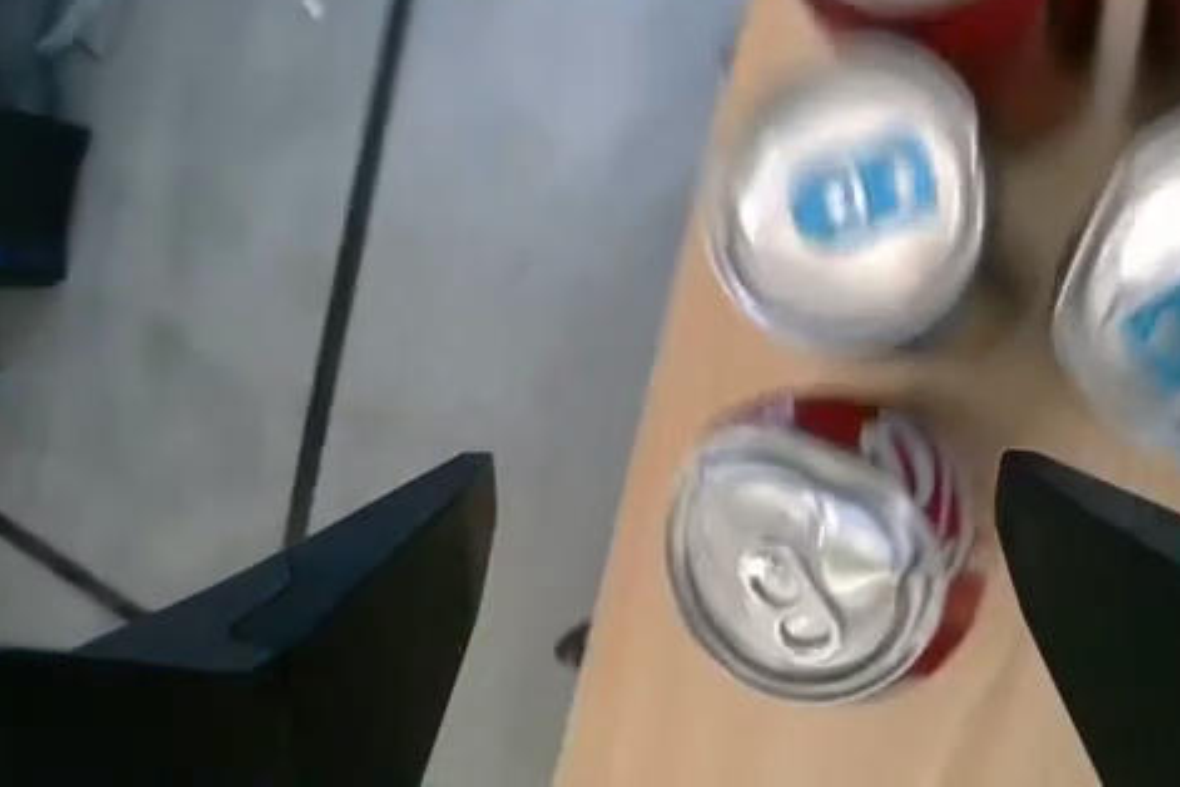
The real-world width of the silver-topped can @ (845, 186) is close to 46 mm.
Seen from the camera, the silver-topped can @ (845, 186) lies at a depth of 134 mm.
